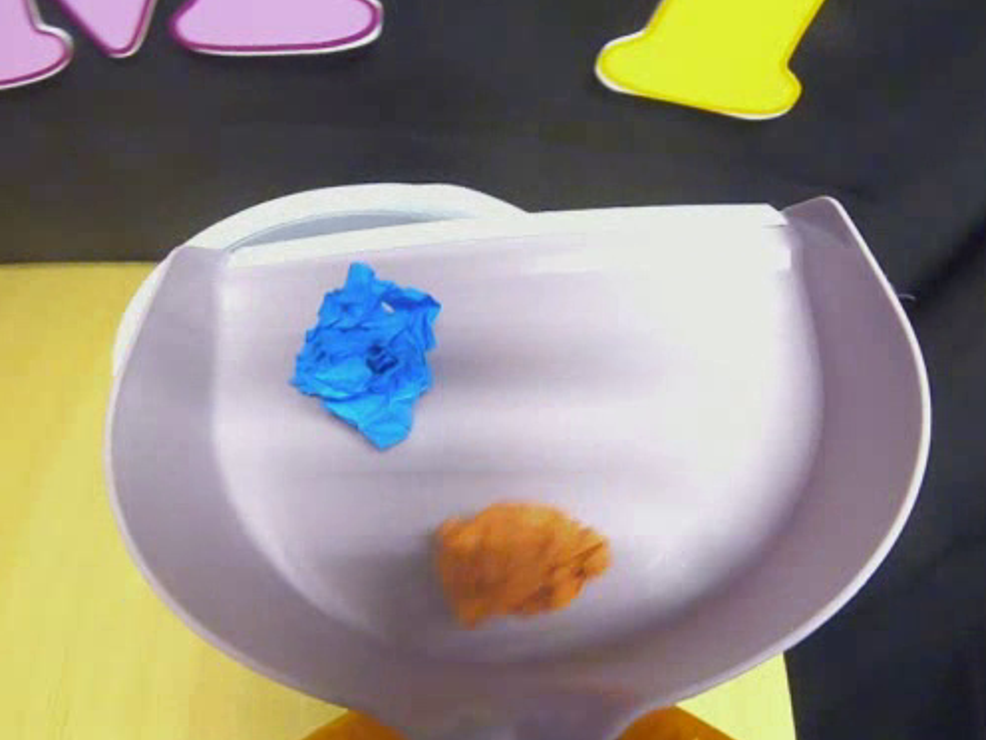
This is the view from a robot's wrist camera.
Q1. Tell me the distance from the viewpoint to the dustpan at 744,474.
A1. 15.9cm.

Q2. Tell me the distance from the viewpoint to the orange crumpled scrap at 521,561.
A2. 15.4cm.

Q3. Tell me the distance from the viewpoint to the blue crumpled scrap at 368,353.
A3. 17.4cm.

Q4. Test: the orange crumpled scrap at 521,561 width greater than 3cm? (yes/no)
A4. Yes.

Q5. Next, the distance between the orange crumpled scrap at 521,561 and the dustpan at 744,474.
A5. 6.4cm.

